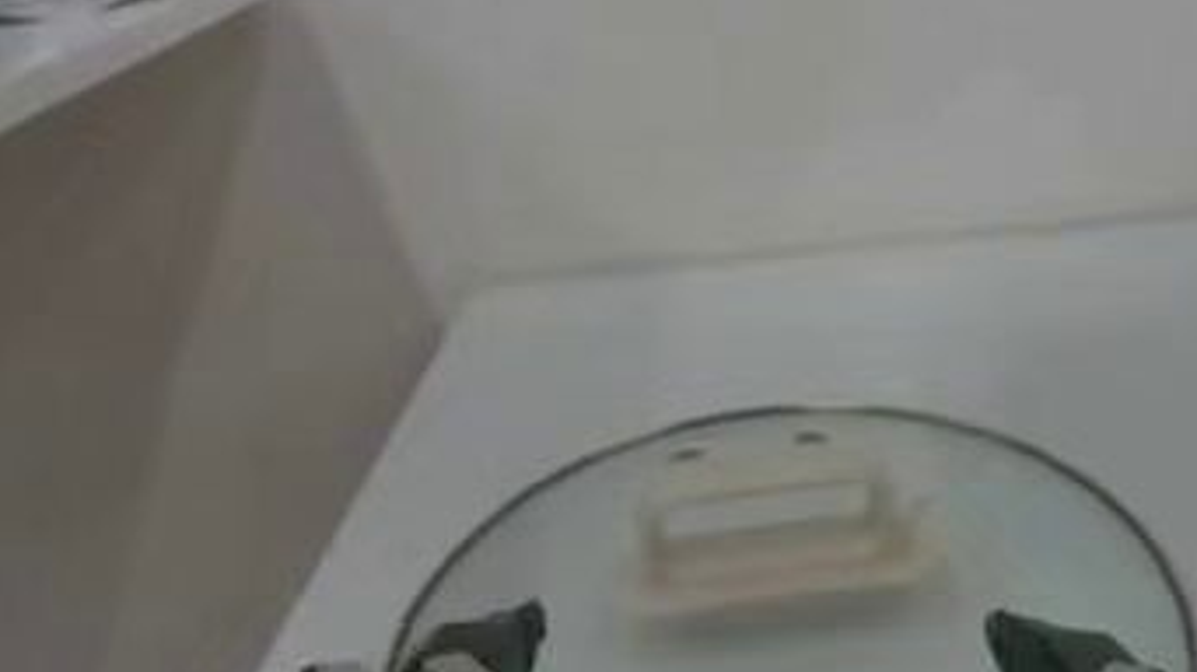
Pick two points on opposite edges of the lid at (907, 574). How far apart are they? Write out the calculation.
Real size ≈ 27.7 cm
Edges: (435, 574), (1170, 574)
Size in pixels = 1170 − 435 = 735 px
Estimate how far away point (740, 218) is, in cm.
67.9
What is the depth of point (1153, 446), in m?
0.47
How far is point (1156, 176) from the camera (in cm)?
65.5
